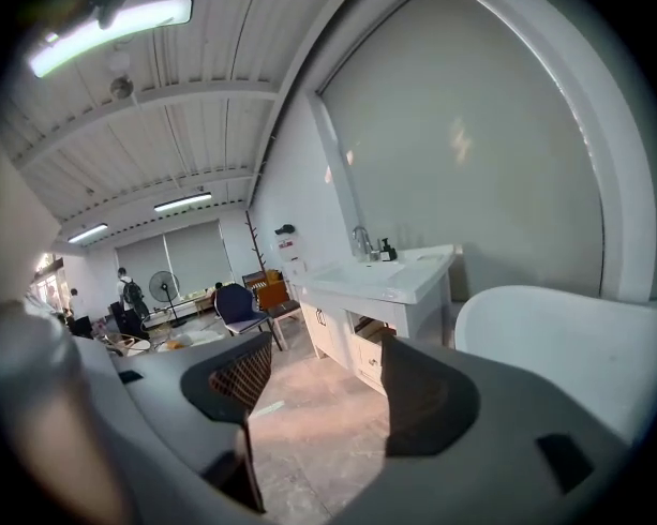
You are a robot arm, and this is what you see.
- the depth at point (x=209, y=163)? (in meters)
- 2.22 m
- the depth at point (x=338, y=226)? (in meters)
- 1.40 m
- the depth at point (x=194, y=244)? (in meters)
- 3.51 m
- the depth at point (x=206, y=305)? (in meters)
- 3.65 m
